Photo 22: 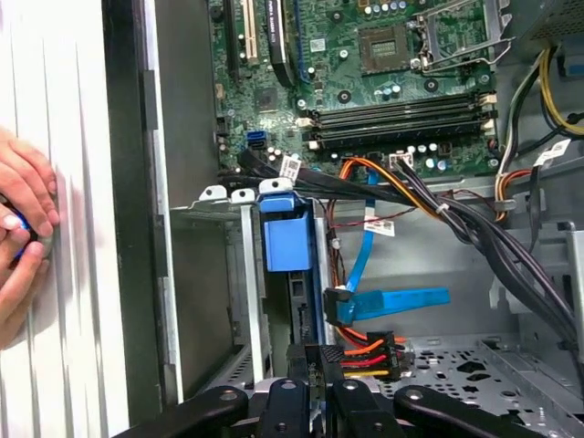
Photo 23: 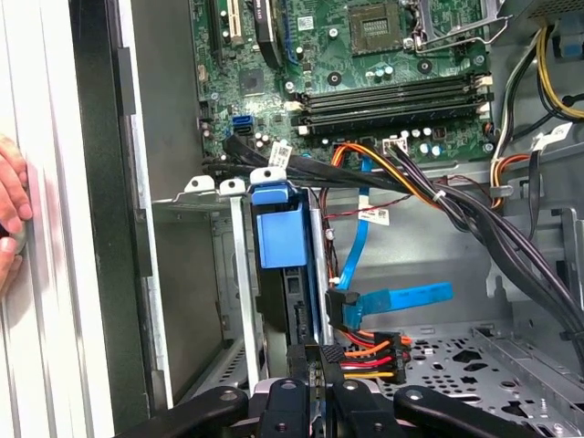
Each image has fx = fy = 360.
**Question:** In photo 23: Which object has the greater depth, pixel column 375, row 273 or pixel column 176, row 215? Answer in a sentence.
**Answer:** Of pixel column 375, row 273 and pixel column 176, row 215, the one sitting further away is pixel column 375, row 273.

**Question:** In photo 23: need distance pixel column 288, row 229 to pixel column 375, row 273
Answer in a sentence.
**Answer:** The distance separating pixel column 288, row 229 and pixel column 375, row 273 is roughly 6.9 in.

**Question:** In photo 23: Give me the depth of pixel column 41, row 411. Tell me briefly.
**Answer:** Pixel column 41, row 411 sits 14.2 in from the camera.

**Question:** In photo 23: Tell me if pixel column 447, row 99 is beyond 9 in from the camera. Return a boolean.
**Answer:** True

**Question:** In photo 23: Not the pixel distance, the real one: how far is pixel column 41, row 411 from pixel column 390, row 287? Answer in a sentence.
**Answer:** From pixel column 41, row 411 to pixel column 390, row 287 it is 14.5 in.

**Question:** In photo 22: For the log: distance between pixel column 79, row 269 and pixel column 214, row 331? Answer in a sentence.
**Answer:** The estimated distance from pixel column 214, row 331 to pixel column 79, row 269 is 7.5 in.

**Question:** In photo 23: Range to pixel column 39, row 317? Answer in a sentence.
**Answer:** The range from the camera to pixel column 39, row 317 is 14.2 in.

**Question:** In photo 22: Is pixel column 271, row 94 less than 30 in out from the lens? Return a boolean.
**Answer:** True

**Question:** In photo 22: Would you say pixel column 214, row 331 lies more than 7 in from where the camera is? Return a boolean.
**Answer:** True

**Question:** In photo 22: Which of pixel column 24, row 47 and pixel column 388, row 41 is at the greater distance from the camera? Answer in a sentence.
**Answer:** Comparing pixel column 388, row 41 and pixel column 24, row 47, the more distant object is pixel column 24, row 47.

